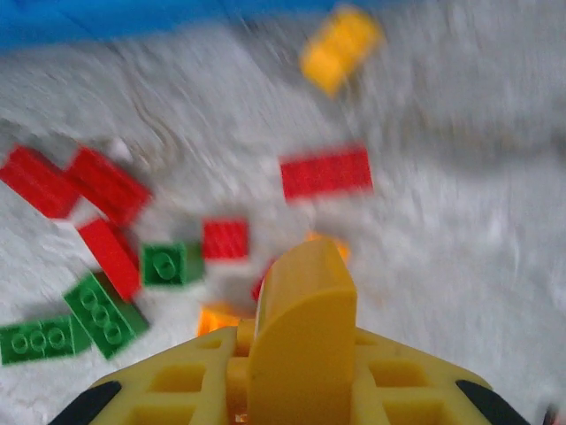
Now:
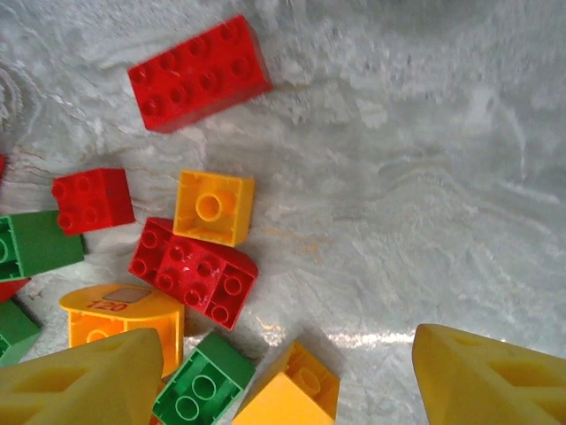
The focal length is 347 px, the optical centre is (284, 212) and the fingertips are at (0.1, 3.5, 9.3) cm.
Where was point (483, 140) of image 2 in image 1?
[496, 249]
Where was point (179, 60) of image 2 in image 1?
[319, 166]
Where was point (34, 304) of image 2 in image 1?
[147, 308]
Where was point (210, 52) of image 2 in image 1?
[341, 166]
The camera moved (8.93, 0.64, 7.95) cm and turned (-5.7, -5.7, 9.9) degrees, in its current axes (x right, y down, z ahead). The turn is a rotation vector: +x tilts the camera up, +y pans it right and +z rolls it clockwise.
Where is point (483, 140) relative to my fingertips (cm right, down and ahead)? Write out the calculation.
In image 1: (496, 249)
Lens distortion: small
Without the rotation = (496, 249) rotated by (5.7, 5.7, -9.9) degrees = (547, 173)
Parallax in x = 547 - 483 = 64 px
Pixels from centre = 547 - 284 = 263 px
Depth = (focal length * move right - pixels from centre * move ahead) / parallax = (347 * 8.93 - 263 * 7.95) / 64 = (3098.71 - 2090.85) / 64 = 1007.86 / 64 = 15.7 cm
Right of the camera = (x - centre x) * depth / focal length = (483 - 284) * 15.7 / 347 = 9.0 cm
Down from the camera = (y - centre y) * depth / focal length = (140 - 212) * 15.7 / 347 = -3.3 cm
From the fingertips = (right, down, depth) - fingertips = (9.0, -3.3, 15.7) - (0.1, 3.5, 9.3) = (8.9, -6.8, 6.4) cm
Would the fingertips close on that exact spot? no
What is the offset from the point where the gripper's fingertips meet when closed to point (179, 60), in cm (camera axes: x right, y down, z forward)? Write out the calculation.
In image 1: (319, 166)
Lens distortion: small
Without the rotation = (319, 166) rotated by (5.7, 5.7, -9.9) degrees = (343, 121)
Parallax in x = 343 - 179 = 164 px
Pixels from centre = 343 - 284 = 59 px
Depth = (focal length * move right - pixels from centre * move ahead) / parallax = (347 * 8.93 - 59 * 7.95) / 164 = (3098.71 - 469.05) / 164 = 2629.66 / 164 = 16.0 cm
Right of the camera = (x - centre x) * depth / focal length = (179 - 284) * 16.0 / 347 = -4.8 cm
Down from the camera = (y - centre y) * depth / focal length = (60 - 212) * 16.0 / 347 = -7.0 cm
From the fingertips = (right, down, depth) - fingertips = (-4.8, -7.0, 16.0) - (0.1, 3.5, 9.3) = (-4.9, -10.5, 6.7) cm
Would the fingertips close on that exact spot? no
